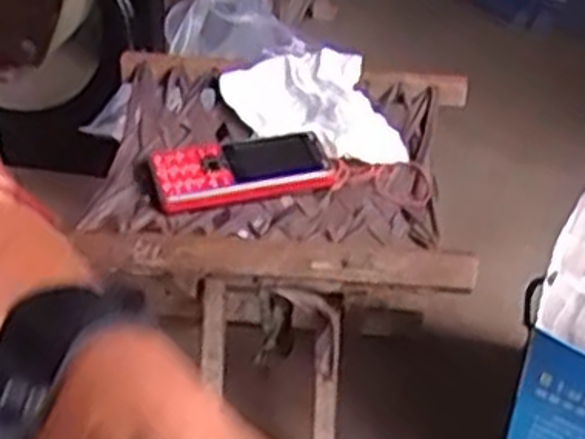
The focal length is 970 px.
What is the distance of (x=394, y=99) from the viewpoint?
79.3 cm

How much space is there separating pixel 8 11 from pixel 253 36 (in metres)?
0.293

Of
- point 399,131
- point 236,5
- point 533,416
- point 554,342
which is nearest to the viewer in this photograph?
point 554,342

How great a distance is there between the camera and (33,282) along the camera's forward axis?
1.005 ft

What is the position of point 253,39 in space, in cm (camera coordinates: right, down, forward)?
(-4.5, -20.5, 111.0)

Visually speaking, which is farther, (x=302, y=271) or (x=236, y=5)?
(x=236, y=5)

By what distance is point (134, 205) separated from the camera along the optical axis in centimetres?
69.4

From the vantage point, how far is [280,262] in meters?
0.628

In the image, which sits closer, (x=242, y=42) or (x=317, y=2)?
(x=242, y=42)

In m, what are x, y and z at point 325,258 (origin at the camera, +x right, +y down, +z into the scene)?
(0.022, 0.025, 0.631)

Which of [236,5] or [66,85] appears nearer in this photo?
[236,5]

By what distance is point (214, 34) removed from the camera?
1.118m

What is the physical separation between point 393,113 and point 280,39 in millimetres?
361

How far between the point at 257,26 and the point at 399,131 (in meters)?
0.404

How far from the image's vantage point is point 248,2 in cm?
111.5

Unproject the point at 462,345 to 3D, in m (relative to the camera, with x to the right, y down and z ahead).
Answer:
(0.169, 0.126, 0.964)

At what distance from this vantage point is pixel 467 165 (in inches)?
47.76

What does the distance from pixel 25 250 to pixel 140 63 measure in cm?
49.1

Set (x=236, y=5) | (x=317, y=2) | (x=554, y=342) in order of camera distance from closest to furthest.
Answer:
(x=554, y=342)
(x=236, y=5)
(x=317, y=2)

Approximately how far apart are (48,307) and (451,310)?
0.944 meters

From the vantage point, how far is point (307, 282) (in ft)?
2.068

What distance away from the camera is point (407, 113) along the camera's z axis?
77.9cm

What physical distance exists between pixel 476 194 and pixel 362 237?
561mm
